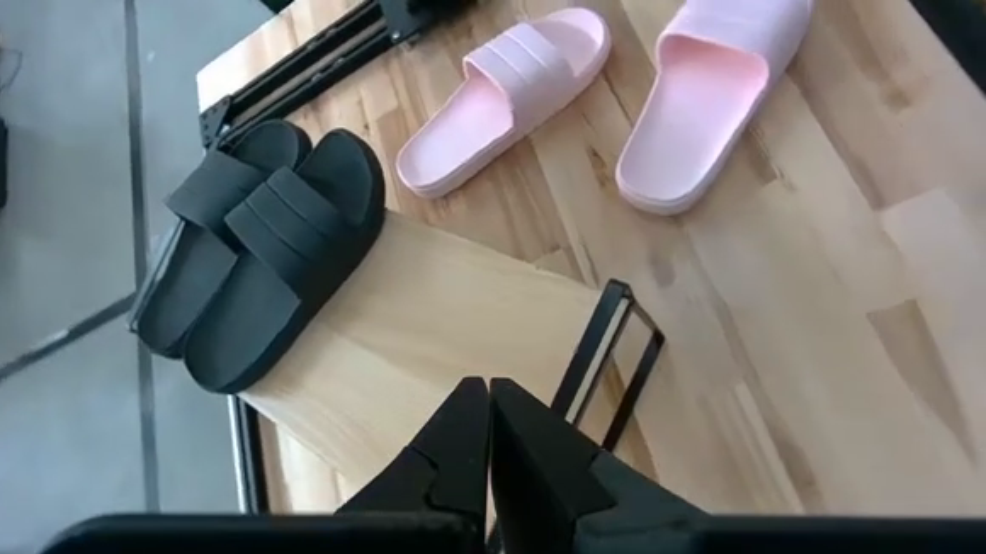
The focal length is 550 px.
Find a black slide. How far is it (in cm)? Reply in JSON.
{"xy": [303, 223], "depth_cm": 41.3}
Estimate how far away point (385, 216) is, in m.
0.443
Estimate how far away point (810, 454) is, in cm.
39.8
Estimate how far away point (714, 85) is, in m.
0.468
